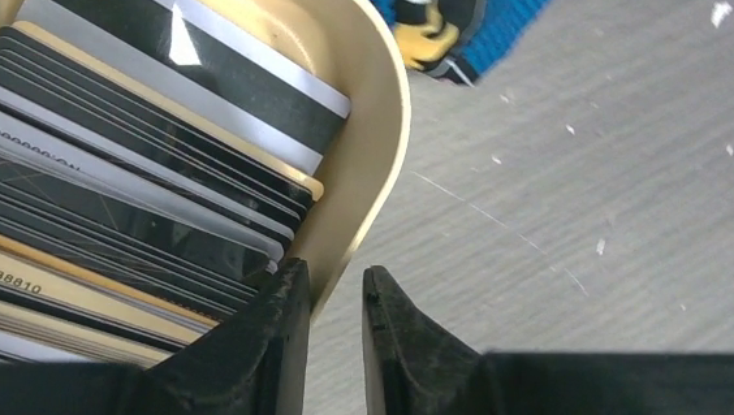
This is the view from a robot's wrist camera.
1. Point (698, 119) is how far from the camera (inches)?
9.7in
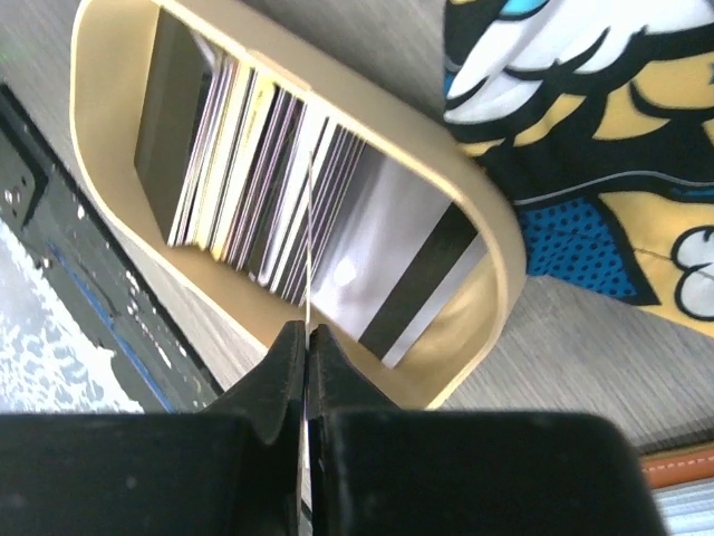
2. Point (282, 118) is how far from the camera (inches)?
6.4in
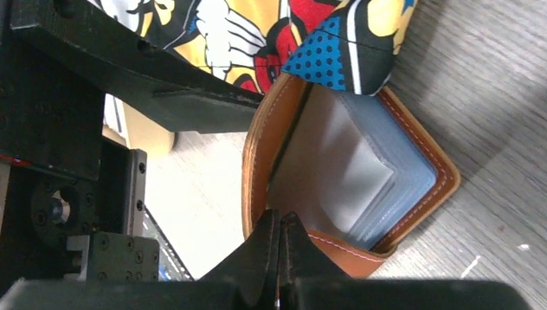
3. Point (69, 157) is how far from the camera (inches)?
5.5in
